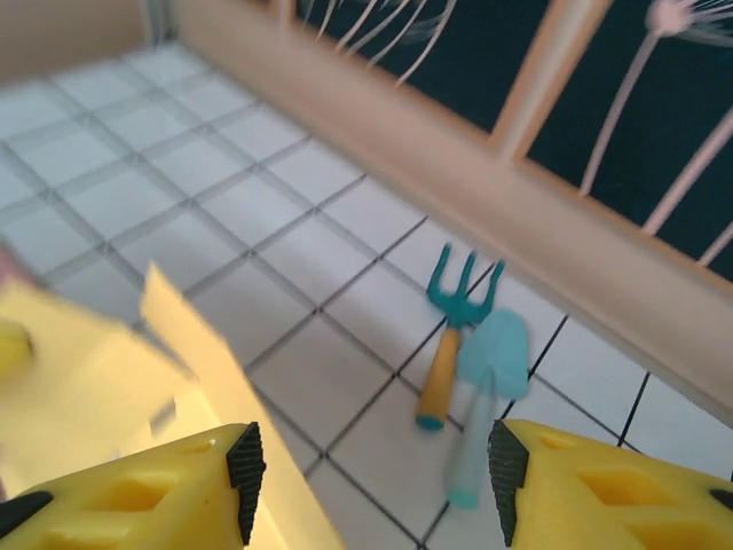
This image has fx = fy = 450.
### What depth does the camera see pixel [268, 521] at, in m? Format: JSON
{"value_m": 0.181}

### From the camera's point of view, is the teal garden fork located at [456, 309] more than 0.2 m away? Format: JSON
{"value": true}

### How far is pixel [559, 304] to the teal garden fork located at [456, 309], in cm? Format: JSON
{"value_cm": 13.3}

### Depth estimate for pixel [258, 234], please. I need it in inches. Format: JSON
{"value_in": 19.6}

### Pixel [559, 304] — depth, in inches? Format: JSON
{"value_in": 20.3}

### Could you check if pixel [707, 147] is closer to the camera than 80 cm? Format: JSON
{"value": true}

